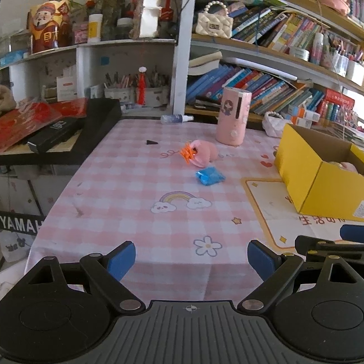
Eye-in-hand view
Distance of the checked tablecloth at (141, 201) from the lens? No need to be exact. 362 mm
Report the depth value at point (251, 217). No need to be exact. 349 mm
Is point (153, 113) nearer to the camera than point (219, 253), or the other way round? point (219, 253)
Distance of point (129, 246) from camera < 310 mm? yes
Estimate how far point (361, 187) lies from the checked tablecloth at (141, 201) in the physical scene. No need to be exact. 432 mm
Point (312, 165) is how far from the camera? No need to be exact. 330 mm
Quick one: depth of point (143, 195)? No need to be exact. 379 mm
does point (361, 187) exceed 590 mm in distance from the camera no
